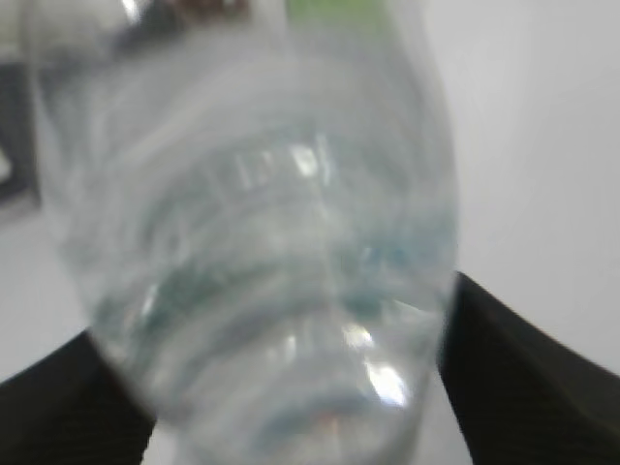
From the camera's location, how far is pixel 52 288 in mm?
197

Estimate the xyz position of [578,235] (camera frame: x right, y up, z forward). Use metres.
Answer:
(0.105, -0.008, 0.189)

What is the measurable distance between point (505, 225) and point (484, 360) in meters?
0.114

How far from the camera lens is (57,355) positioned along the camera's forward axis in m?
0.084

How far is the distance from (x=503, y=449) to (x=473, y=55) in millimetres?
234

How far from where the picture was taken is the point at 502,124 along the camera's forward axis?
23.5 centimetres

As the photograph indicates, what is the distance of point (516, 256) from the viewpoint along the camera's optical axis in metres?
0.185

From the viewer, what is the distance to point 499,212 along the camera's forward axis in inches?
7.87

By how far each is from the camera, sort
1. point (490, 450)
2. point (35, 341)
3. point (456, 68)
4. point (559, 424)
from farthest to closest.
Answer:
point (456, 68)
point (35, 341)
point (490, 450)
point (559, 424)

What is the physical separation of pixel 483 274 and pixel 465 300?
0.085 metres

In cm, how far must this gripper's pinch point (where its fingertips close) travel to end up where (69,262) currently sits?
13.1

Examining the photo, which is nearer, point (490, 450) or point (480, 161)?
point (490, 450)

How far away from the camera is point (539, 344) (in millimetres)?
85

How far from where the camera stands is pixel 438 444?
0.142 metres

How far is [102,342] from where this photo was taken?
88 mm

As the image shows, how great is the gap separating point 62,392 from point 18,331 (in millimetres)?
136

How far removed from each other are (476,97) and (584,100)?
0.052 meters

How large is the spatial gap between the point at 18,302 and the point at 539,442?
7.68 inches

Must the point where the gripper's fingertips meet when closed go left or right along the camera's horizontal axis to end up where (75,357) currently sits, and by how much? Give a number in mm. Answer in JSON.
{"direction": "left", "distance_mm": 40}

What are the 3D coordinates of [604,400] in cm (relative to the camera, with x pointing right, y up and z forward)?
(4.1, -2.6, 6.8)

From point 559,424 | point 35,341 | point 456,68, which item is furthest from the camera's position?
point 456,68

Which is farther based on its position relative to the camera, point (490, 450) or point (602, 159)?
point (602, 159)

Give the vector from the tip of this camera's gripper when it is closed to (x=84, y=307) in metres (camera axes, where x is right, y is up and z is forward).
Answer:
(-0.088, -0.011, 0.067)

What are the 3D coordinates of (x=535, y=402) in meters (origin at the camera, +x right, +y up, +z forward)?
(0.035, -0.029, 0.074)

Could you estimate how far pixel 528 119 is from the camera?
0.771 ft

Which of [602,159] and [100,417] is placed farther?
[602,159]

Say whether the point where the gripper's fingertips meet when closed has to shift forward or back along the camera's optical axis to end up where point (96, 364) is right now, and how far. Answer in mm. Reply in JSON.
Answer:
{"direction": "back", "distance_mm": 40}
